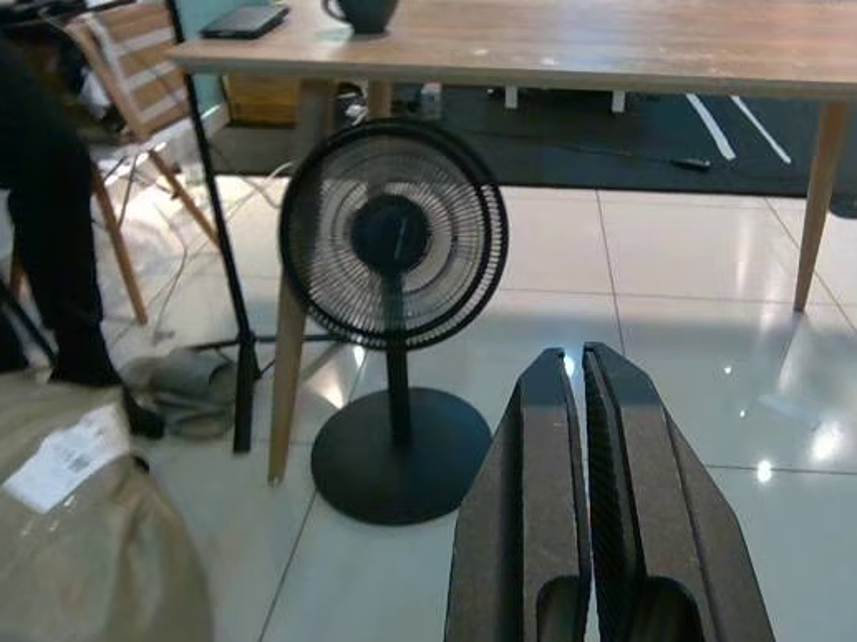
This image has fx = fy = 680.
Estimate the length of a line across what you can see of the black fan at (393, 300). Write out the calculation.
Real size ≈ 58.2 cm
Edge pixels: (393, 120), (393, 523)
Size in the image = 523 − 120 = 403 px
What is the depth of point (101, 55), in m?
1.186
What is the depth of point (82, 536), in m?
0.604
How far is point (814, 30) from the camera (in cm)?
92.6
